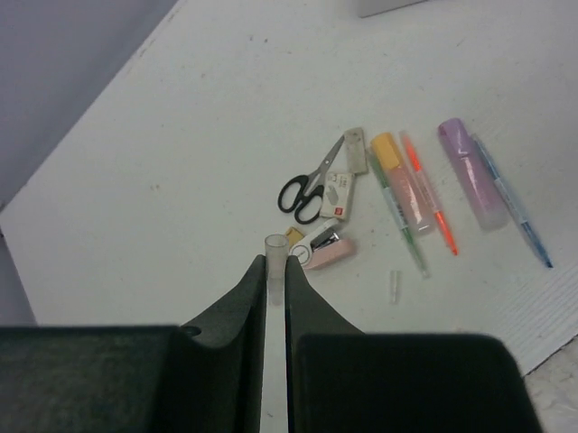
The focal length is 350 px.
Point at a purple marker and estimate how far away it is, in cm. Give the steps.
Pixel: (486, 203)
Edge pixels: (448, 121), (498, 227)
Span in the image = sqrt((498 - 448)^2 + (227 - 121)^2) = 117 px
Real span ≈ 11.7 cm
Distance from the camera = focal length * real span / span in the image = 350 * 11.7 / 117 = 35.0 cm
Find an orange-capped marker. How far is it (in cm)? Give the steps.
Pixel: (432, 200)
Edge pixels: (401, 133), (457, 254)
Span in the image = sqrt((457 - 401)^2 + (254 - 133)^2) = 133 px
Real span ≈ 14.3 cm
Distance from the camera = focal length * real span / span in the image = 350 * 14.3 / 133 = 37.6 cm
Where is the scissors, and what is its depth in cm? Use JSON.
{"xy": [312, 185], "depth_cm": 42.0}
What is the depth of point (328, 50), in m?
0.450
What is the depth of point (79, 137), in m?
0.616
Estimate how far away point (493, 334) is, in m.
0.320
